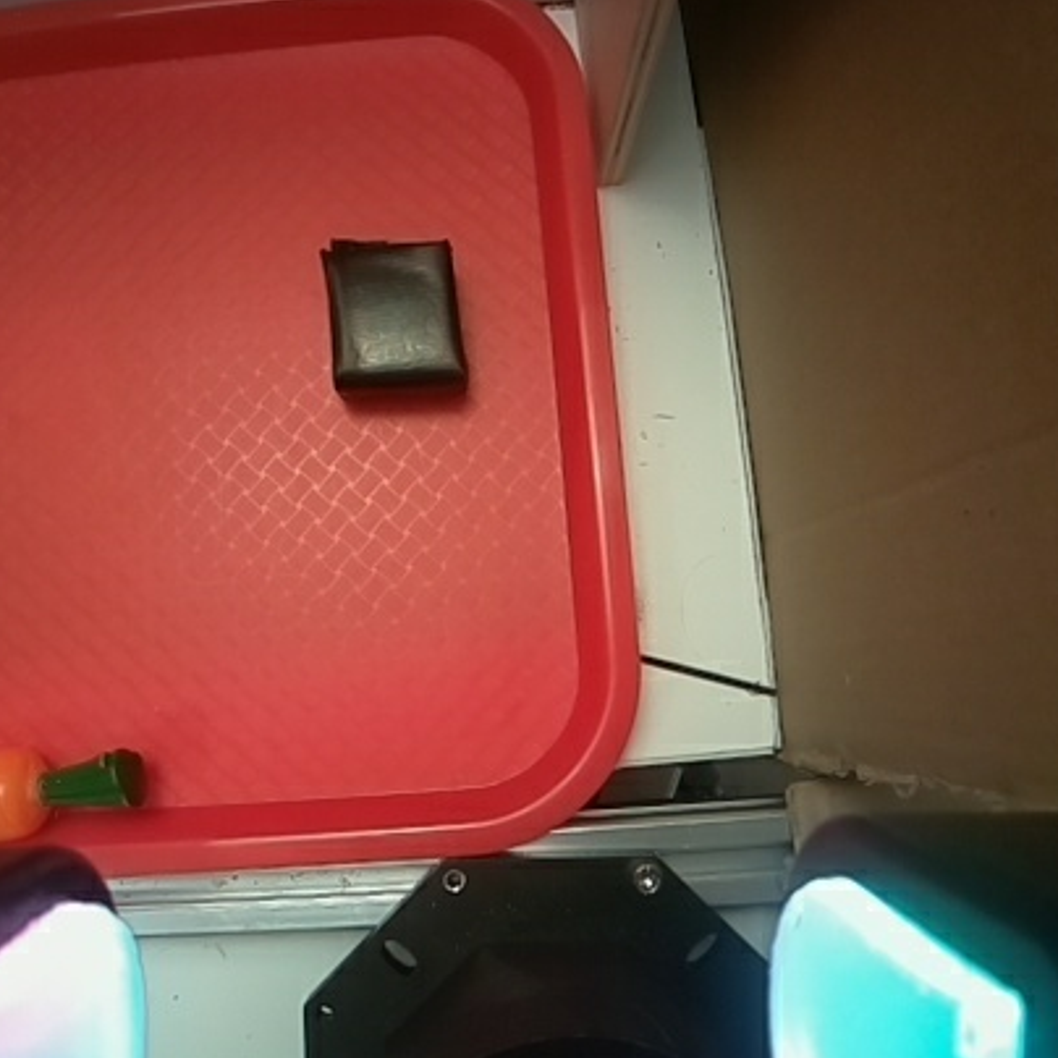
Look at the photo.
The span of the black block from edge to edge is 4.4 cm.
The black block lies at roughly 30.2 cm from the camera.
